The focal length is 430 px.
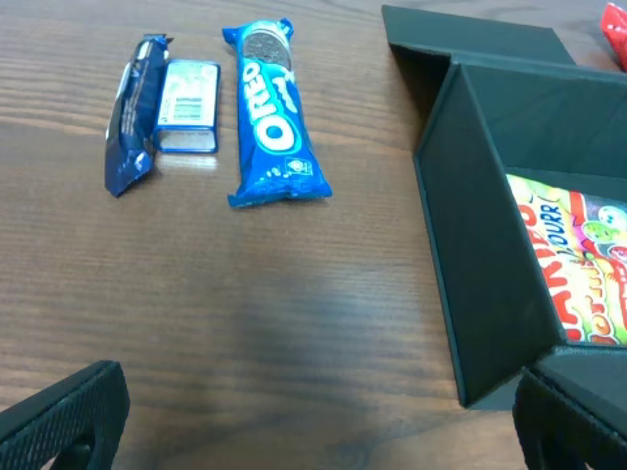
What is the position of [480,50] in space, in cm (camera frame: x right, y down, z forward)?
(16.9, -18.8, 42.6)

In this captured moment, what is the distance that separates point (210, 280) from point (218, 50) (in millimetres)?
231

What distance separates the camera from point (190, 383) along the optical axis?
19.9 centimetres

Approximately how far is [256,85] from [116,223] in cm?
12.4

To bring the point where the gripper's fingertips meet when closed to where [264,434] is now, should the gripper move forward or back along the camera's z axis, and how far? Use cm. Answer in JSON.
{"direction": "forward", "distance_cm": 9.4}

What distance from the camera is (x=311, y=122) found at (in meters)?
0.325

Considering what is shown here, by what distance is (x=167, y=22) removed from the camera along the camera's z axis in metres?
0.383

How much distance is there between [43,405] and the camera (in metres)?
0.071

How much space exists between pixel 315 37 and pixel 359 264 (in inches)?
10.03

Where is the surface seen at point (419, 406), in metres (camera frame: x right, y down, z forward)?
(0.052, 0.084, 0.205)

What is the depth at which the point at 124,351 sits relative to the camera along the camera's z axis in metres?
0.203

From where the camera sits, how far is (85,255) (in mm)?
232

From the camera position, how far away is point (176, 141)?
0.279 metres

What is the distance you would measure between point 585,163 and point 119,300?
1.069ft

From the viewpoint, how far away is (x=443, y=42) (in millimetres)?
426

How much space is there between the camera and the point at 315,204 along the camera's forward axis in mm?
275

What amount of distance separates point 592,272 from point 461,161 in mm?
101

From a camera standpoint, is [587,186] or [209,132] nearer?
[209,132]

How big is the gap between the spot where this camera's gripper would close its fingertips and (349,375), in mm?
122

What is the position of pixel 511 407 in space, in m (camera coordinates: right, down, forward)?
(0.097, 0.085, 0.205)

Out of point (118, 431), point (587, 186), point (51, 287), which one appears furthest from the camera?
point (587, 186)

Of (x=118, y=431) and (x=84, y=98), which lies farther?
(x=84, y=98)

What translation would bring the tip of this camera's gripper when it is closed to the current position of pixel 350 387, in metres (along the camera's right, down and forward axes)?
(0.018, 0.040, 0.111)

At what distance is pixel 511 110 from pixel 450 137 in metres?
0.055

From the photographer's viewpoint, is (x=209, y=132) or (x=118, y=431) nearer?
(x=118, y=431)

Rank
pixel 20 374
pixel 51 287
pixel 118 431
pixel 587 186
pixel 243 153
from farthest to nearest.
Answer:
pixel 587 186
pixel 243 153
pixel 51 287
pixel 20 374
pixel 118 431

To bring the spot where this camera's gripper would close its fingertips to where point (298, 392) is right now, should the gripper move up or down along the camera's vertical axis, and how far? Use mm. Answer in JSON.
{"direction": "down", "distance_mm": 41}
